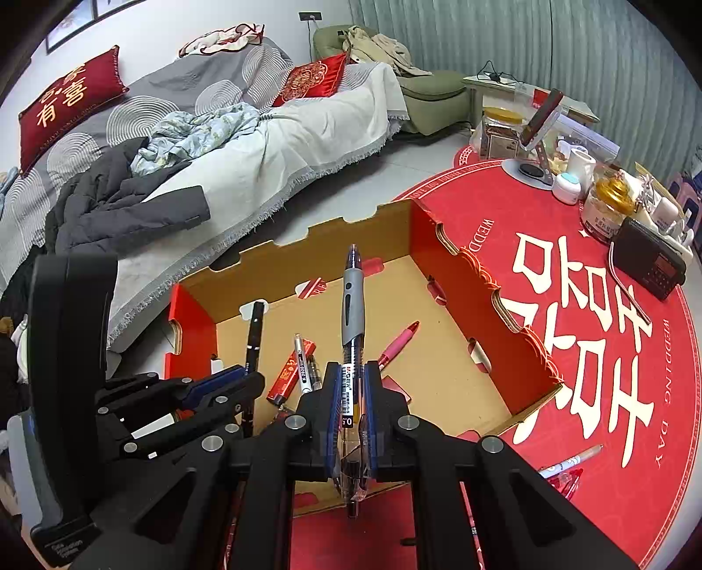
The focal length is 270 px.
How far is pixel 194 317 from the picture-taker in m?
0.27

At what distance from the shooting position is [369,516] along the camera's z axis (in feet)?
0.59

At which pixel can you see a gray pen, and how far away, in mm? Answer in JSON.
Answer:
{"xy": [352, 303], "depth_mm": 133}

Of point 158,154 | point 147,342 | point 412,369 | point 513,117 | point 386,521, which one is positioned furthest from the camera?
point 147,342

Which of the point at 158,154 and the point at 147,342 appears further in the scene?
the point at 147,342

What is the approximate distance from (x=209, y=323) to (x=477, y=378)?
1.035 feet

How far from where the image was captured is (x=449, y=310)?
292 mm

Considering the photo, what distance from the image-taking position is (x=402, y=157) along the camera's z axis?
58.92 inches

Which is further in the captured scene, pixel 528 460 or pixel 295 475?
pixel 528 460

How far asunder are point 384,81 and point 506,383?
147.0 cm

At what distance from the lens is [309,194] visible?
1319mm

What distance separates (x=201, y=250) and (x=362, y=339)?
83.8cm

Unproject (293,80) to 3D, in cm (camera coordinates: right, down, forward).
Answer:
(-33.7, -123.5, 111.7)

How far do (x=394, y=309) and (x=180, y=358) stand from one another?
23.4cm

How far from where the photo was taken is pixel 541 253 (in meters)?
0.33

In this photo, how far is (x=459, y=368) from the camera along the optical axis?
0.25m

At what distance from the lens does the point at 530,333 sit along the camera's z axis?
170 millimetres

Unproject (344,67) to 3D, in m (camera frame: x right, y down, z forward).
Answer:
(-0.050, -1.260, 1.064)

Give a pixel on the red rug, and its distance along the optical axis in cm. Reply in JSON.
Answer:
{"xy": [570, 307], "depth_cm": 27.2}
